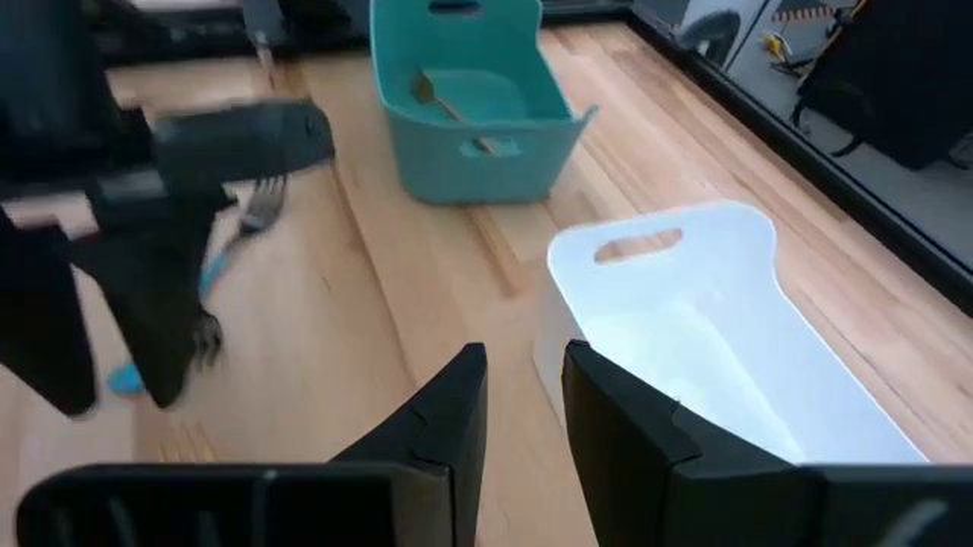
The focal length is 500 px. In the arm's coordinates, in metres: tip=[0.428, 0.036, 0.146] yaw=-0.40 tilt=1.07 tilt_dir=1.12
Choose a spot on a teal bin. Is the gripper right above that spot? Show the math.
Teal bin: pixel (467, 40)
Going straight down, the gripper lands at: (475, 537)
Offset right in the picture ≈ -0.014 m
Offset up in the picture ≈ 0.403 m
Picture right, in the arm's axes = (cos(yaw), sin(yaw)) = (cos(-0.40), sin(-0.40)) = (0.921, -0.389)
Picture up, in the arm's axes = (-sin(yaw), cos(yaw)) = (0.389, 0.921)
Move = offset right × picture right + offset up × picture up = -0.014 × (0.921, -0.389) + 0.403 × (0.389, 0.921) = (0.144, 0.377) m
Target = tip + move = (0.428, 0.036) + (0.144, 0.377) = (0.572, 0.413) m
Length of the move = √(0.144² + 0.377²) = 0.404 m
Lined up (within 0.02 m)? 0.404 ≥ 0.02, so no
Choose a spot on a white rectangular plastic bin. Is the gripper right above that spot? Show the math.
White rectangular plastic bin: pixel (684, 312)
Going straight down, the gripper lands at: (475, 537)
Offset right in the picture ≈ 0.136 m
Offset up in the picture ≈ 0.135 m
Picture right, in the arm's axes = (cos(yaw), sin(yaw)) = (cos(-0.40), sin(-0.40)) = (0.921, -0.389)
Picture up, in the arm's axes = (-sin(yaw), cos(yaw)) = (0.389, 0.921)
Move = offset right × picture right + offset up × picture up = 0.136 × (0.921, -0.389) + 0.135 × (0.389, 0.921) = (0.178, 0.071) m
Target = tip + move = (0.428, 0.036) + (0.178, 0.071) = (0.606, 0.107) m
Length of the move = √(0.178² + 0.071²) = 0.192 m
Lined up (within 0.02 m)? 0.192 ≥ 0.02, so no
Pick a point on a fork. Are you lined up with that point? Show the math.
Fork: pixel (262, 213)
Going straight down, the gripper lands at: (475, 537)
Offset right in the picture ≈ -0.148 m
Offset up in the picture ≈ 0.196 m
Picture right, in the arm's axes = (cos(yaw), sin(yaw)) = (cos(-0.40), sin(-0.40)) = (0.921, -0.389)
Picture up, in the arm's axes = (-sin(yaw), cos(yaw)) = (0.389, 0.921)
Move = offset right × picture right + offset up × picture up = -0.148 × (0.921, -0.389) + 0.196 × (0.389, 0.921) = (-0.060, 0.238) m
Target = tip + move = (0.428, 0.036) + (-0.060, 0.238) = (0.368, 0.274) m
Length of the move = √((-0.060)² + 0.238²) = 0.245 m
Lined up (within 0.02 m)? 0.245 ≥ 0.02, so no
